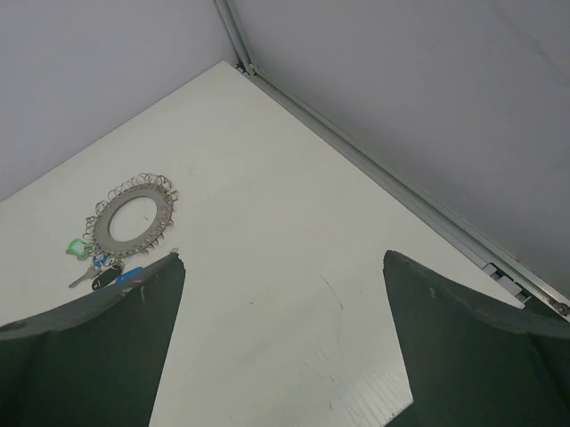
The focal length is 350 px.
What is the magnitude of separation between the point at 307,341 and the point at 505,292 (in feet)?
0.669

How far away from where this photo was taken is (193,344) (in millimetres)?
402

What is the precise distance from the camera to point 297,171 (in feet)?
1.655

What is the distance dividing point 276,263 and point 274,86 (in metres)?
0.402

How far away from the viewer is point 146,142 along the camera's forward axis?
64.9 cm

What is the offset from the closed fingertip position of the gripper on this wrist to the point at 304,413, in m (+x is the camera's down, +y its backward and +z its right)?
(0.170, -0.183, 0.019)

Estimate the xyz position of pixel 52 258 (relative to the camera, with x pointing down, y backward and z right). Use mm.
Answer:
(64, -547, -370)

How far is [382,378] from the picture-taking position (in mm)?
330

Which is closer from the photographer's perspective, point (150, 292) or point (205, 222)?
point (150, 292)

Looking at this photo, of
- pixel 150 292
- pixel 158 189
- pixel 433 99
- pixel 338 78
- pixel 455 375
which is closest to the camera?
pixel 455 375

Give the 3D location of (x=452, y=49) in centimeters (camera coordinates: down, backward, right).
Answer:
(-15.0, -30.5, 14.8)

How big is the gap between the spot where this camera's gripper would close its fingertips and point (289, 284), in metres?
0.269

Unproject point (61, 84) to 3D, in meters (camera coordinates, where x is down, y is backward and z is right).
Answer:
(-0.240, -0.613, -0.401)

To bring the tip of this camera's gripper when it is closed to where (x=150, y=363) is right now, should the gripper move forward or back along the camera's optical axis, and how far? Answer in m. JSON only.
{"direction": "back", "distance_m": 0.037}

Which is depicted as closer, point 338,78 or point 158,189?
point 338,78

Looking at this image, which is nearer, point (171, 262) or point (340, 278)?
point (171, 262)

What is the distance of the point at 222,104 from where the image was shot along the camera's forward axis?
0.649 m

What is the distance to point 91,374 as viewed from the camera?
0.079 metres

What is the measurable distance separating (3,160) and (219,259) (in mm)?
500

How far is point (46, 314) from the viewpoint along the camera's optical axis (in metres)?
0.082

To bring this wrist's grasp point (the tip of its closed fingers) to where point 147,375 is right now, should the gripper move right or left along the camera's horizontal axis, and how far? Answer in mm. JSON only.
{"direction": "left", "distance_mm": 43}

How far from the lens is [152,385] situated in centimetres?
11.5

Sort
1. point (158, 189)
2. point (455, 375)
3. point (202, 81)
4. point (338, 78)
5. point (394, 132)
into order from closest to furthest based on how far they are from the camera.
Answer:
point (455, 375)
point (394, 132)
point (338, 78)
point (158, 189)
point (202, 81)

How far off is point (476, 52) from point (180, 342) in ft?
1.380

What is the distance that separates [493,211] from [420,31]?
20.7 centimetres

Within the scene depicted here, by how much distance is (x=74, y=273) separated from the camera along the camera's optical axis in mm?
516

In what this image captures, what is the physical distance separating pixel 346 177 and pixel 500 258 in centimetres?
20.6
